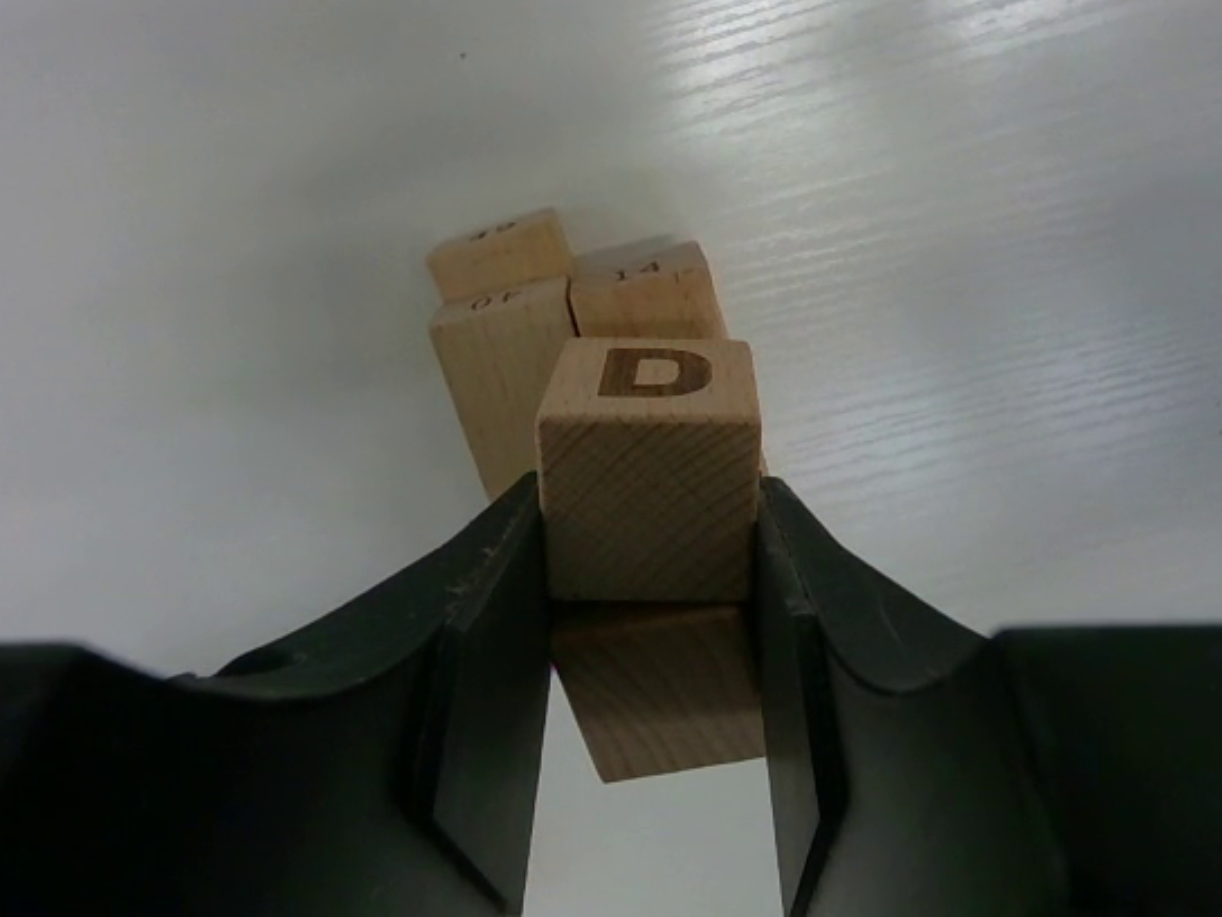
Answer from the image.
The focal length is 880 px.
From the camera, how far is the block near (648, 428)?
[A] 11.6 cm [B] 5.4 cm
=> [A] 11.6 cm
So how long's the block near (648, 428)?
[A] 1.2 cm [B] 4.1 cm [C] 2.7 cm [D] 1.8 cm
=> [B] 4.1 cm
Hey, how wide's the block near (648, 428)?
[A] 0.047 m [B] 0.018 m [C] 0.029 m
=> [C] 0.029 m
